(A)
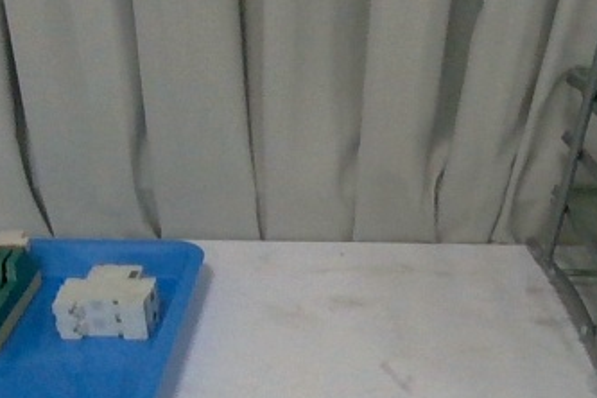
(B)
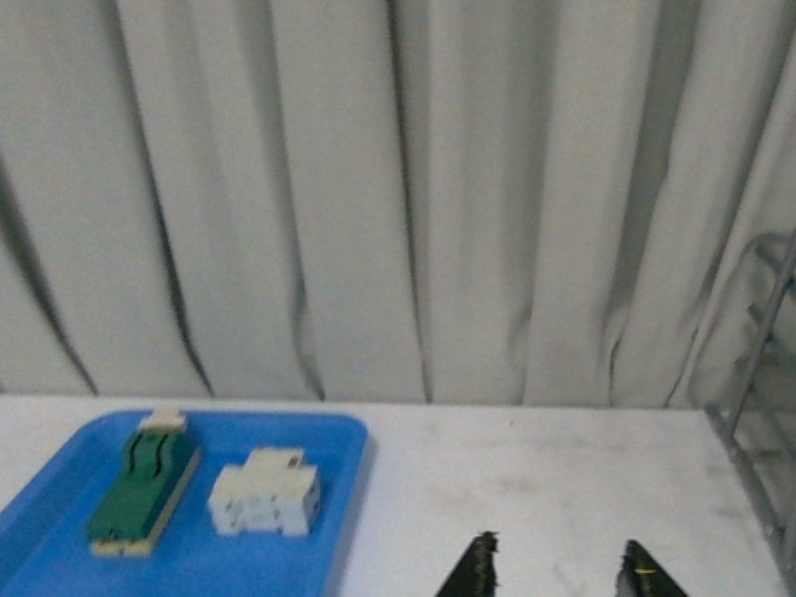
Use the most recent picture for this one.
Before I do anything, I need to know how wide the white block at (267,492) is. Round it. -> It's about 8 centimetres across.
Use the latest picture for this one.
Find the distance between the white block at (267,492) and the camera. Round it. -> 53 centimetres or so.
